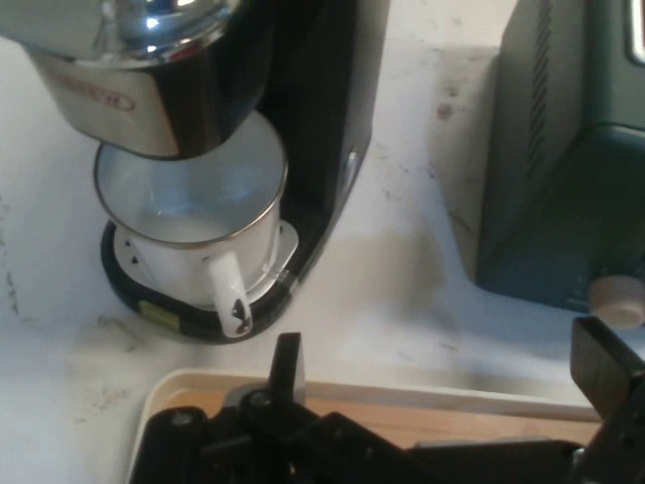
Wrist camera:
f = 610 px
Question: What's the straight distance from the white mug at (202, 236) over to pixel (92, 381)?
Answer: around 12.1 cm

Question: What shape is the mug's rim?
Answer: The mug's rim is round.

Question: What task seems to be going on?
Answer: Making coffee

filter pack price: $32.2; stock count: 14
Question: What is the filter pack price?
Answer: The filter pack price is $32.2.

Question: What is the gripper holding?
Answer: Nothing, it looks empty

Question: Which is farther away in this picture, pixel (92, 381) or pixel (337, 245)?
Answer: pixel (337, 245)

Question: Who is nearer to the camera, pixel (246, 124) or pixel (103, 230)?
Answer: pixel (246, 124)

